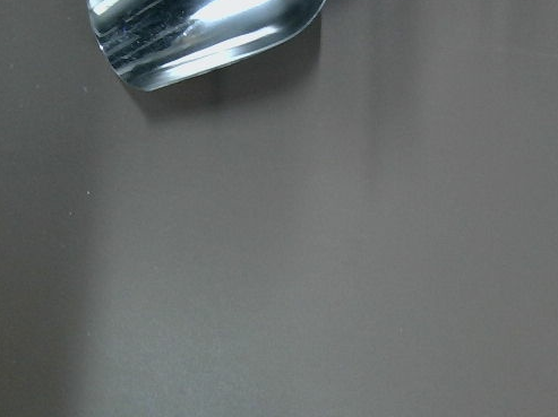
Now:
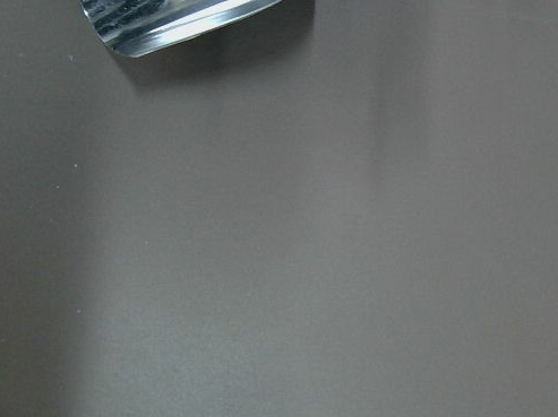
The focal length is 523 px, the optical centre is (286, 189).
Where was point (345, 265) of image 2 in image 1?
[348, 290]
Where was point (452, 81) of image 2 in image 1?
[452, 113]
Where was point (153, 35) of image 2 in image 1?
[165, 70]
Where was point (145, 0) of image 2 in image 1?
[158, 35]
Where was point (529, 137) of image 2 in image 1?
[526, 167]
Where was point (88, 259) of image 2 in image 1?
[98, 284]
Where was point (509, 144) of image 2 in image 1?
[508, 174]
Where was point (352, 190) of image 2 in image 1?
[355, 218]
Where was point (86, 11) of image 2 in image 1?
[101, 46]
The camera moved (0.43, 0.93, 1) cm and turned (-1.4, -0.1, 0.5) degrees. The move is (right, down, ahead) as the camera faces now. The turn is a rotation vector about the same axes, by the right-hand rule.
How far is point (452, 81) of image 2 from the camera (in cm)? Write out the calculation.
Match in image 1: (452, 113)
Lens distortion: small
Corrected for the turn = (452, 113) rotated by (1.4, 0.1, -0.5) degrees = (453, 98)
Parallax in y = 98 - 81 = 17 px
Pixels from centre = 98 - 189 = -91 px
Depth = (focal length * move down - pixels from centre * move ahead) / parallax = (523 * 0.93 - (-91) * 1) / 17 = (486.39 - (-91)) / 17 = 577.39 / 17 = 34.0 cm
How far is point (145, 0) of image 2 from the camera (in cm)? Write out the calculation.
Match in image 1: (158, 35)
Lens distortion: small
Corrected for the turn = (158, 35) rotated by (1.4, 0.1, -0.5) degrees = (157, 22)
Parallax in y = 22 - 0 = 22 px
Pixels from centre = 22 - 189 = -167 px
Depth = (focal length * move down - pixels from centre * move ahead) / parallax = (523 * 0.93 - (-167) * 1) / 22 = (486.39 - (-167)) / 22 = 653.39 / 22 = 29.7 cm
